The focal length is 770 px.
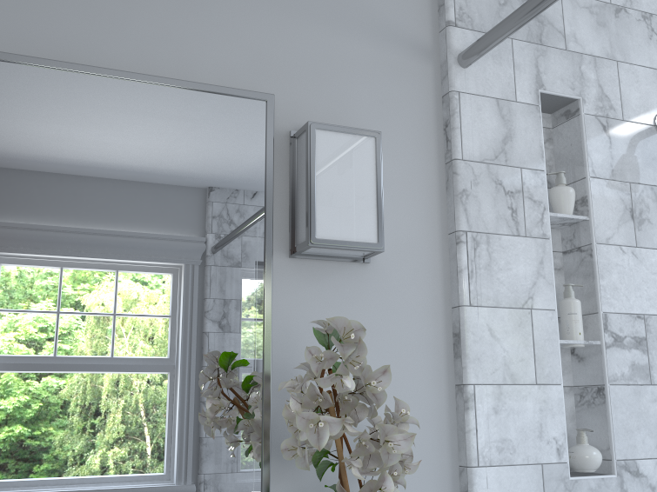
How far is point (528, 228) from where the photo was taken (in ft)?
16.6

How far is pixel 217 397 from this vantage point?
140cm

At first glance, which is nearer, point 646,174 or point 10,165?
point 10,165

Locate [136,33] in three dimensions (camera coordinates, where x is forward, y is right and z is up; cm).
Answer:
(150, -38, 42)

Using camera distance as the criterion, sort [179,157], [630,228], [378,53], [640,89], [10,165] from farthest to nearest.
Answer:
[640,89] > [630,228] > [378,53] > [179,157] > [10,165]

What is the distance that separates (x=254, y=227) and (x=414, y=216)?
37 centimetres

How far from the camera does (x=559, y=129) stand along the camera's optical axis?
5.33 meters

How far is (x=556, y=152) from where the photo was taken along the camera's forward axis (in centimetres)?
529

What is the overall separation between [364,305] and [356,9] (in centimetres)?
67

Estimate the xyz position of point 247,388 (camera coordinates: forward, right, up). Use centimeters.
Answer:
(142, -15, -26)

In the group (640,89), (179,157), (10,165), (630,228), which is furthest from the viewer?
(640,89)

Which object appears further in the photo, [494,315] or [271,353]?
[494,315]

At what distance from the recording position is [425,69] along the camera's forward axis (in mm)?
1753

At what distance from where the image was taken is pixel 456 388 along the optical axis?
162 centimetres

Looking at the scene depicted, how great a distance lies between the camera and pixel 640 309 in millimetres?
4461

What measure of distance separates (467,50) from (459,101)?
11 cm

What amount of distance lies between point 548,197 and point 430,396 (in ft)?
12.7

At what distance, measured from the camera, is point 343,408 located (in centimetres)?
118

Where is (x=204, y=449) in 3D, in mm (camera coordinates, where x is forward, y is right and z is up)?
(1374, -218, -358)

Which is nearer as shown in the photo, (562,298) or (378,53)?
(378,53)

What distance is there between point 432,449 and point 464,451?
0.21 ft

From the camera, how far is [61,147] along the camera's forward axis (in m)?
1.38

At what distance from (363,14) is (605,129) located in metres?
3.82
